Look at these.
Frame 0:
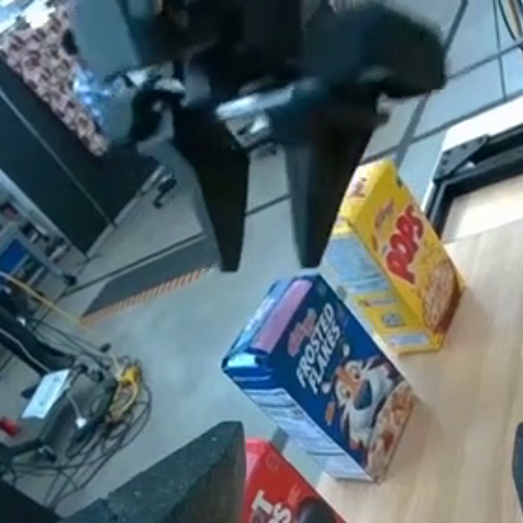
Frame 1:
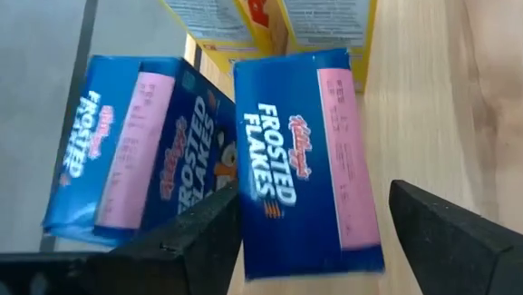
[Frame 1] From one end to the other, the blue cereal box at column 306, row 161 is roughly 0.068 metres.
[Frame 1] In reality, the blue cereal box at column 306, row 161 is 0.038 metres wide.
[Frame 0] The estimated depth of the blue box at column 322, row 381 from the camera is 0.355 metres.
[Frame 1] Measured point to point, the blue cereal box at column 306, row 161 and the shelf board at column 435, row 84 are 0.163 metres apart.
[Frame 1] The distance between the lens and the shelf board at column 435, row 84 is 0.209 metres.
